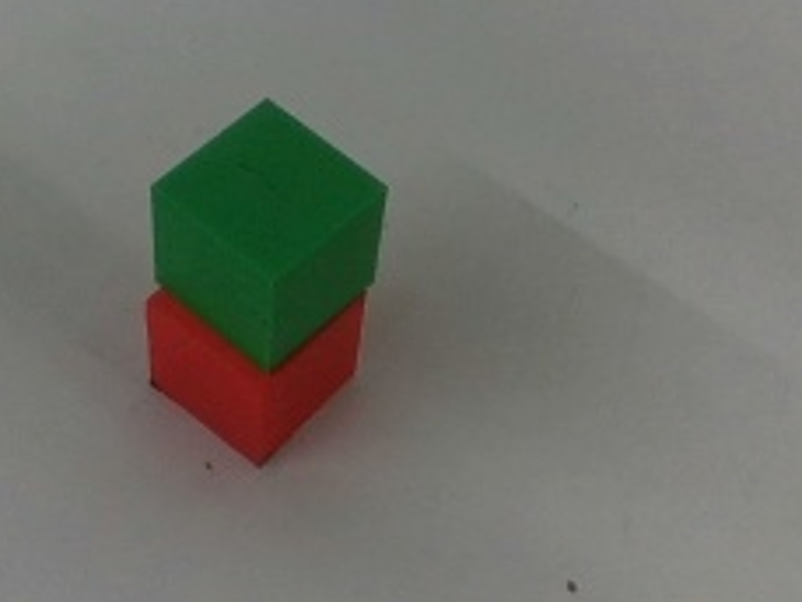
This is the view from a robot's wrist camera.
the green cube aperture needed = 66 millimeters
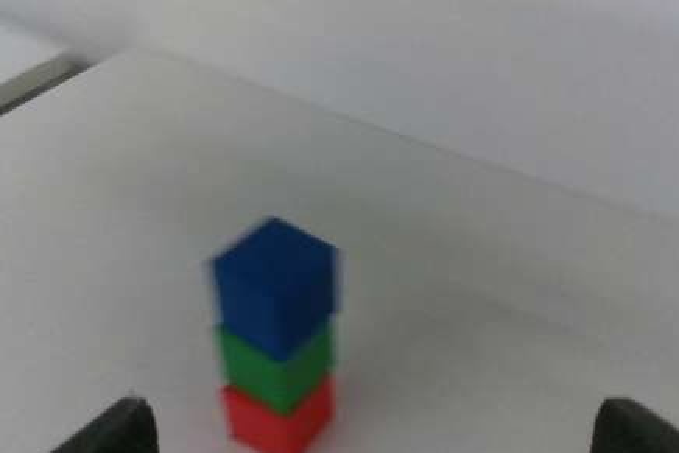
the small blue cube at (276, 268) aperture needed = 68 millimeters
